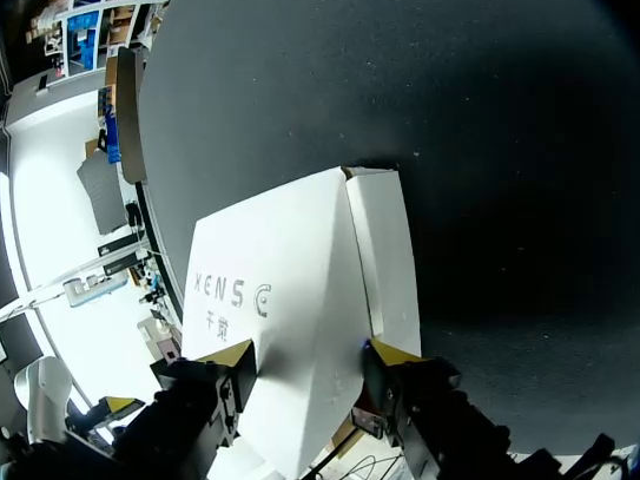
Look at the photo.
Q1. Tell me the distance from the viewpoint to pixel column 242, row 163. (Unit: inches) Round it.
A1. 8

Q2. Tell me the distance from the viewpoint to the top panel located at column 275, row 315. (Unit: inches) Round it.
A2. 4

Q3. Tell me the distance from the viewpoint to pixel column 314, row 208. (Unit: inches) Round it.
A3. 4

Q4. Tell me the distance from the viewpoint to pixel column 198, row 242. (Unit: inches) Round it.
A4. 8

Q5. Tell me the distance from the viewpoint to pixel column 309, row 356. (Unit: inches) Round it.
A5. 4

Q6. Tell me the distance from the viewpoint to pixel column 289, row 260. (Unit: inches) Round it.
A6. 4

